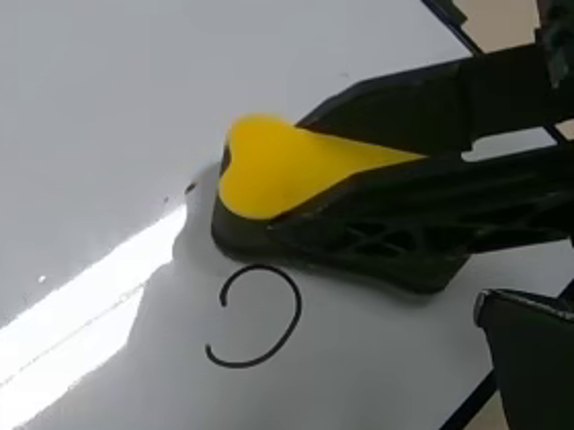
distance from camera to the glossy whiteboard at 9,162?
0.220 m or so.

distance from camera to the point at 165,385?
0.204 m or so.

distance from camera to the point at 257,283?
0.227 m or so.

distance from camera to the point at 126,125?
0.239 m or so.

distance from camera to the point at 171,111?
0.247 m or so.

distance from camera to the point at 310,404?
0.215 m or so.

